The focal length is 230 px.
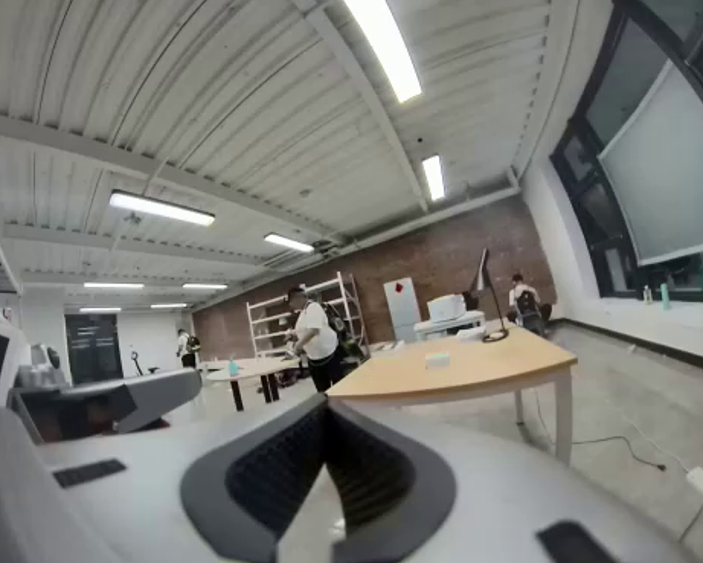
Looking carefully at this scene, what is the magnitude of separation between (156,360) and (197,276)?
2566mm

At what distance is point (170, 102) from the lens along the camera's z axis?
1190 mm

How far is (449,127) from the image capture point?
2.370 meters

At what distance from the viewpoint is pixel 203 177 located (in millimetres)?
2160

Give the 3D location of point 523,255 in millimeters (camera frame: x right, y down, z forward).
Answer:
(3299, -485, 3899)

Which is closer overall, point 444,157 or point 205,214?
point 205,214

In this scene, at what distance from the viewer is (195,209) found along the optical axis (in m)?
2.183

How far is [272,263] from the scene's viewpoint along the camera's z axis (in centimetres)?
535.7

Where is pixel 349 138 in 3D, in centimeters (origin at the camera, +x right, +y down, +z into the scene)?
(0.8, -155.8, 226.8)

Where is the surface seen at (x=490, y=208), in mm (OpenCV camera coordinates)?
(2775, -1437, 4160)

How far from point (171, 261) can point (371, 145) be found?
14.502 feet

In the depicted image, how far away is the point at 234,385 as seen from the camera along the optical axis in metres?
2.015

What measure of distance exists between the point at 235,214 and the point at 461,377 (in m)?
3.448

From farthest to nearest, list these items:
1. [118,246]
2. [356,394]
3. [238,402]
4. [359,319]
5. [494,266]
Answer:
[359,319]
[494,266]
[118,246]
[238,402]
[356,394]

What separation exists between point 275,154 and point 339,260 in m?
3.411

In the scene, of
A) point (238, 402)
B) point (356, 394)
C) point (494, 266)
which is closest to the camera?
point (356, 394)

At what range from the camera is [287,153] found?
89.01 inches

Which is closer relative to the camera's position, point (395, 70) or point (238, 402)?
point (395, 70)

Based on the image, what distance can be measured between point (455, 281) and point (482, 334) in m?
3.373

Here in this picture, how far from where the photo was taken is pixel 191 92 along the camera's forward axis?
1.197 m

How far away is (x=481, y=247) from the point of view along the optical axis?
4.235m

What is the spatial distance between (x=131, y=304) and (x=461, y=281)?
24.903ft

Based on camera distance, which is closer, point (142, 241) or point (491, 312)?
point (142, 241)
